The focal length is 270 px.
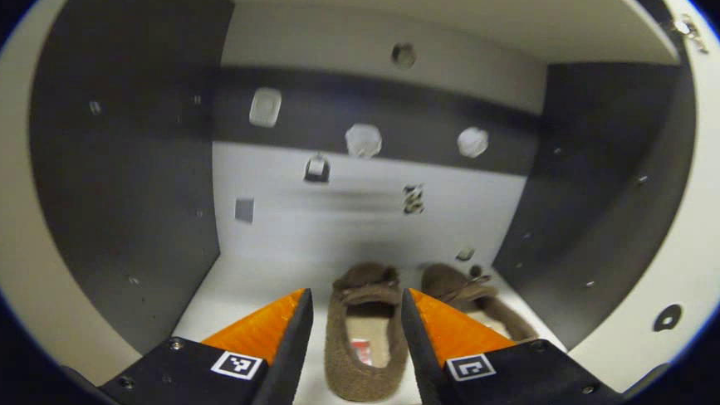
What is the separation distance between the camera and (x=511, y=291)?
372 millimetres

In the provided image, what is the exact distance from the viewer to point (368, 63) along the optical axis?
0.921 ft

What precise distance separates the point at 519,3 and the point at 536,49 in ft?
0.452

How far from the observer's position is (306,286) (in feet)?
1.204

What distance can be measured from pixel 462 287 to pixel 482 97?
285mm

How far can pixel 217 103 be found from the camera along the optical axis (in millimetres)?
279

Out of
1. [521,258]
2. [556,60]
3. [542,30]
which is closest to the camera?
[542,30]

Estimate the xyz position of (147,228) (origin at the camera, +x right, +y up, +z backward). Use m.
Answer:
(-0.196, -0.034, -0.187)

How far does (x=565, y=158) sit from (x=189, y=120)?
48.0 cm

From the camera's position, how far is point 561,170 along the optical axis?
0.295 metres

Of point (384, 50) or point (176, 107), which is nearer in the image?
point (176, 107)

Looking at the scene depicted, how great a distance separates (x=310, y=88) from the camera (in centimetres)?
28.8

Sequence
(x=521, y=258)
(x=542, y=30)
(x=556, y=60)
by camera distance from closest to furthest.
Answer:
1. (x=542, y=30)
2. (x=556, y=60)
3. (x=521, y=258)

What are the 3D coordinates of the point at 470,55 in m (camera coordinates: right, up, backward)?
(0.151, 0.221, -0.283)

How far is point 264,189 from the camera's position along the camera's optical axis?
13.38 inches

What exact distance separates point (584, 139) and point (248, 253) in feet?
1.709

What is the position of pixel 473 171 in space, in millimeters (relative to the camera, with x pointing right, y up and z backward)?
(165, 49, -358)

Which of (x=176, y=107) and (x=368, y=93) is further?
(x=368, y=93)

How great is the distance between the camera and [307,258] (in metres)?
0.395

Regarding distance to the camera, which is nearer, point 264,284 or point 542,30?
point 542,30

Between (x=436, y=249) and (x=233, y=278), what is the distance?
0.315 meters

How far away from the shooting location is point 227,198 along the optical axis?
0.340 meters

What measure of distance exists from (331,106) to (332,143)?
0.171 ft
